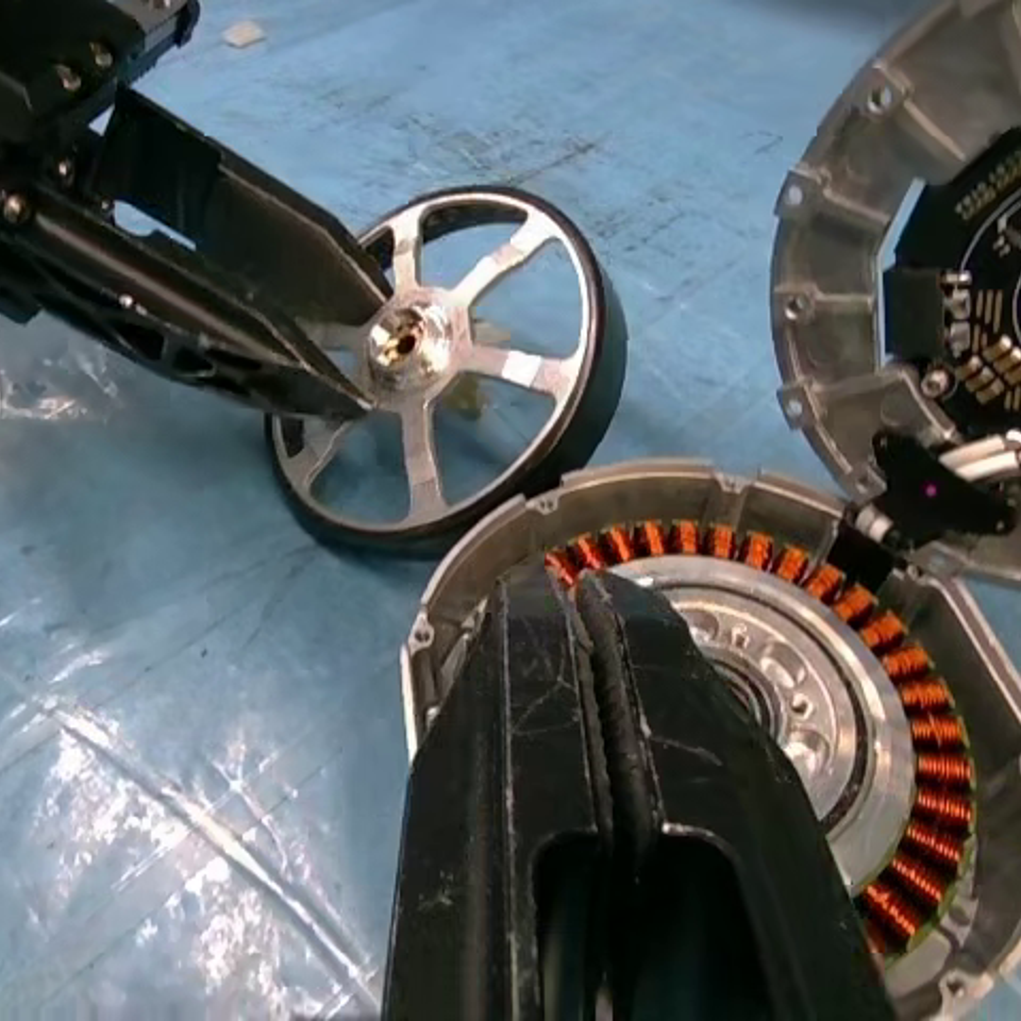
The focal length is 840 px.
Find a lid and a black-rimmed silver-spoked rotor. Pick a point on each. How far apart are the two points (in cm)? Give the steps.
Lid: pixel (966, 249), depth: about 12.0 cm
Black-rimmed silver-spoked rotor: pixel (426, 345), depth: about 18.0 cm
Gap across the image: about 8.1 cm
Depth gap = 18.0 - 12.0 = 6.0 cm
Total distance = sqrt(gap across the image^2 + depth gap^2) = sqrt(8.1^2 + 6.0^2) = 10.1 cm
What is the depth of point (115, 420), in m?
0.22
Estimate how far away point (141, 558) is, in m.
0.19
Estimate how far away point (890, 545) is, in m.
0.14
